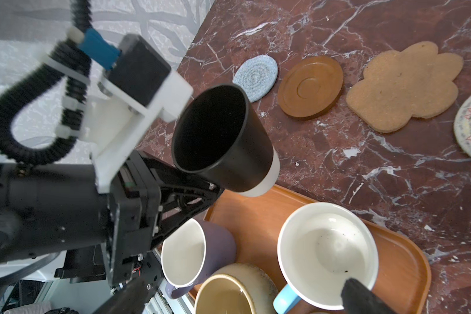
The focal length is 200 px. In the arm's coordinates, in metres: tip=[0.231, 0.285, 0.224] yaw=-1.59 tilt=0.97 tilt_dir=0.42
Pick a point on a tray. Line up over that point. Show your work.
Tray: pixel (253, 218)
Going straight down, the gripper lands at: (317, 268)
Gap right in the image ≈ -0.102 m
Gap up in the image ≈ 0.069 m
Image right, in the arm's axes = (cos(yaw), sin(yaw)) = (cos(-1.59), sin(-1.59)) = (-0.019, -1.000)
Image up, in the arm's axes = (-sin(yaw), cos(yaw)) = (1.000, -0.019)
Move = gap right × image right + gap up × image up = -0.102 × (-0.019, -1.000) + 0.069 × (1.000, -0.019) = (0.071, 0.101) m
New position = tip + move = (0.231, 0.285) + (0.071, 0.101) = (0.302, 0.386) m
Distance to move = √(0.071² + 0.101²) = 0.123 m
Lined up already (within 0.02 m)? 0.123 ≥ 0.02, so no
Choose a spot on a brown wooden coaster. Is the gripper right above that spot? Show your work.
Brown wooden coaster: pixel (310, 92)
Going straight down, the gripper lands at: (317, 268)
Gap right in the image ≈ 0.018 m (measured in the arm's xy plane; from this camera angle, the point appears left of the landing spot)
Gap up in the image ≈ 0.257 m
Image right, in the arm's axes = (cos(yaw), sin(yaw)) = (cos(-1.59), sin(-1.59)) = (-0.019, -1.000)
Image up, in the arm's axes = (-sin(yaw), cos(yaw)) = (1.000, -0.019)
Move = gap right × image right + gap up × image up = 0.018 × (-0.019, -1.000) + 0.257 × (1.000, -0.019) = (0.257, -0.023) m
New position = tip + move = (0.231, 0.285) + (0.257, -0.023) = (0.488, 0.262) m
Distance to move = √(0.257² + (-0.023)²) = 0.258 m
Lined up (within 0.02 m)? 0.258 ≥ 0.02, so no
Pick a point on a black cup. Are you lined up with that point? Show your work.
Black cup: pixel (233, 156)
Going straight down, the gripper lands at: (317, 268)
Gap right in the image ≈ -0.026 m
Gap up in the image ≈ 0.085 m
Image right, in the arm's axes = (cos(yaw), sin(yaw)) = (cos(-1.59), sin(-1.59)) = (-0.019, -1.000)
Image up, in the arm's axes = (-sin(yaw), cos(yaw)) = (1.000, -0.019)
Move = gap right × image right + gap up × image up = -0.026 × (-0.019, -1.000) + 0.085 × (1.000, -0.019) = (0.085, 0.024) m
New position = tip + move = (0.231, 0.285) + (0.085, 0.024) = (0.316, 0.309) m
Distance to move = √(0.085² + 0.024²) = 0.088 m
Lined up (within 0.02 m)? 0.088 ≥ 0.02, so no
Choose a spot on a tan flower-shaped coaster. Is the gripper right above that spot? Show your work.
Tan flower-shaped coaster: pixel (405, 88)
Going straight down, the gripper lands at: (317, 268)
Gap right in the image ≈ 0.138 m
Gap up in the image ≈ 0.210 m
Image right, in the arm's axes = (cos(yaw), sin(yaw)) = (cos(-1.59), sin(-1.59)) = (-0.019, -1.000)
Image up, in the arm's axes = (-sin(yaw), cos(yaw)) = (1.000, -0.019)
Move = gap right × image right + gap up × image up = 0.138 × (-0.019, -1.000) + 0.210 × (1.000, -0.019) = (0.207, -0.142) m
New position = tip + move = (0.231, 0.285) + (0.207, -0.142) = (0.438, 0.143) m
Distance to move = √(0.207² + (-0.142)²) = 0.251 m
Lined up (within 0.02 m)? 0.251 ≥ 0.02, so no
